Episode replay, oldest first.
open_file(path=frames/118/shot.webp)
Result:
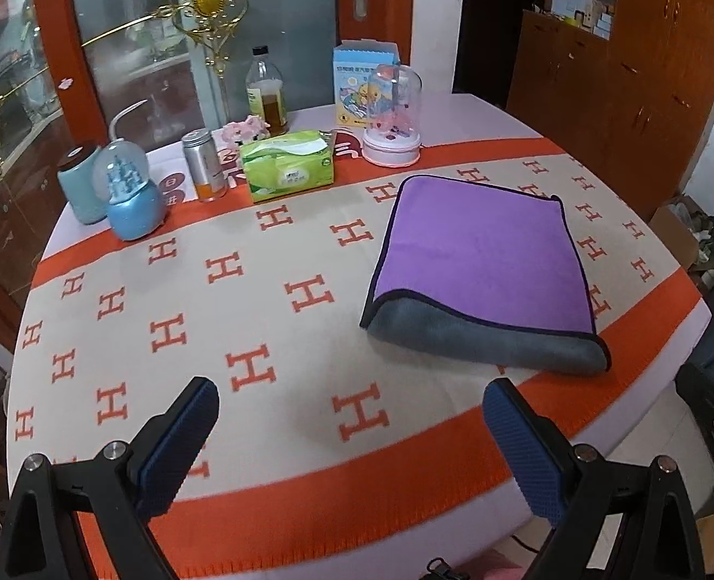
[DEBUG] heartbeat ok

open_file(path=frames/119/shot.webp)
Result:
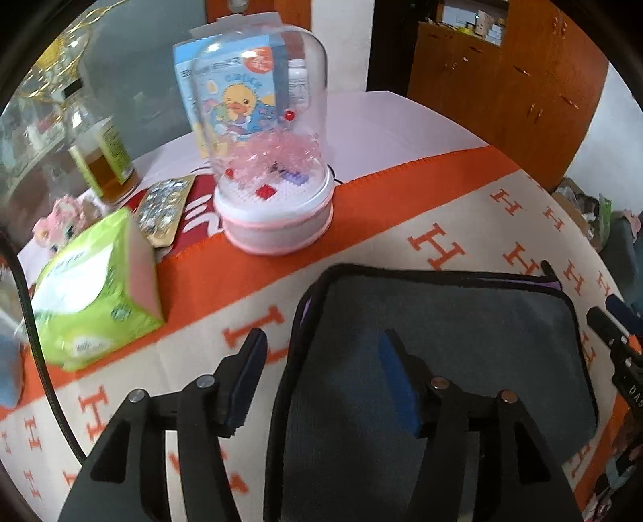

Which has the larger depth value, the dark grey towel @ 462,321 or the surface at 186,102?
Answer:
surface at 186,102
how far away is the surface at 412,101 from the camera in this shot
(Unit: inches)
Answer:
18.1
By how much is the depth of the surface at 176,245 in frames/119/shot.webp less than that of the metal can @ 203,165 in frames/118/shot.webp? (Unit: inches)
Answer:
9.3
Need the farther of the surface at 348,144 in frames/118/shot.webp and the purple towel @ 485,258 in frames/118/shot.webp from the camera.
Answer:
surface at 348,144 in frames/118/shot.webp
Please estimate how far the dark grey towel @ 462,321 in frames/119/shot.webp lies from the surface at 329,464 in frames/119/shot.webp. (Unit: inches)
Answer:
5.4
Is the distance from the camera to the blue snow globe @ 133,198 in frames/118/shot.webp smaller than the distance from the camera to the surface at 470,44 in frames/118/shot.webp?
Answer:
yes
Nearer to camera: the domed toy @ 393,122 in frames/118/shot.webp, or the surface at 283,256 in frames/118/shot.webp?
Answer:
surface at 283,256 in frames/118/shot.webp
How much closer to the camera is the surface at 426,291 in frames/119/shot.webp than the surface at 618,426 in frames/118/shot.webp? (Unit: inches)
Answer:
3.7
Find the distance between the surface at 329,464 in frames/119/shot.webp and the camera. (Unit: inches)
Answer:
4.4
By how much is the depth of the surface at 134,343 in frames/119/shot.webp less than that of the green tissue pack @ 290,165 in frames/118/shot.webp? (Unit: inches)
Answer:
11.8
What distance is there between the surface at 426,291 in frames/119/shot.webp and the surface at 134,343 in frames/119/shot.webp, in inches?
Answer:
9.4
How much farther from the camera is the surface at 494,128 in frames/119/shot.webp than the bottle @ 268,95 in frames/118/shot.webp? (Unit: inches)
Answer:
23.3
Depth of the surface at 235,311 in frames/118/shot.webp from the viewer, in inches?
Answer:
14.2
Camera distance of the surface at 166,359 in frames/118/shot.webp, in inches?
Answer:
12.6
